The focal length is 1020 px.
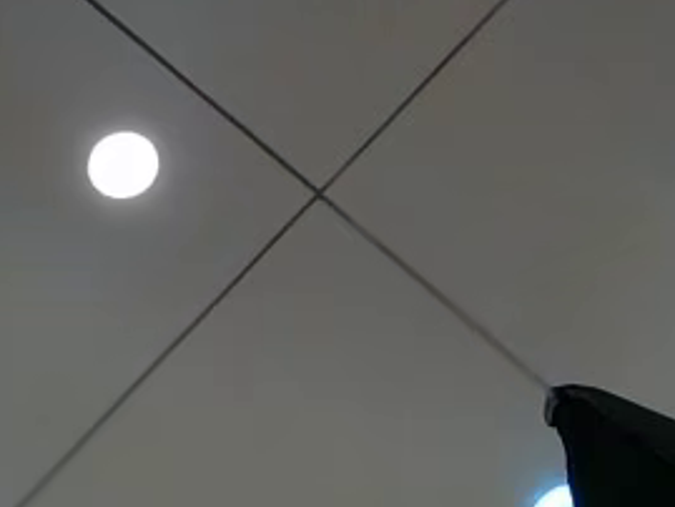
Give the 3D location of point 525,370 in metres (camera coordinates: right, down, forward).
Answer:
(0.144, 0.092, 0.827)

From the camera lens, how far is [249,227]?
69.3cm

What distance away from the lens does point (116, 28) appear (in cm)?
60.3

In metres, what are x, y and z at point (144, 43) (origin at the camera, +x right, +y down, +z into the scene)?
(-0.118, -0.128, 0.614)

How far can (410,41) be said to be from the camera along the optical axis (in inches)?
26.07

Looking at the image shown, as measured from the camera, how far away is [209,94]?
2.094ft

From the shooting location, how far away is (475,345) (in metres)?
0.802

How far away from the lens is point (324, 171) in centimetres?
68.9

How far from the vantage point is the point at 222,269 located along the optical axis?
2.307 ft

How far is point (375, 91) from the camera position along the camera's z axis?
0.671m

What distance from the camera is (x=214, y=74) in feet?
2.078
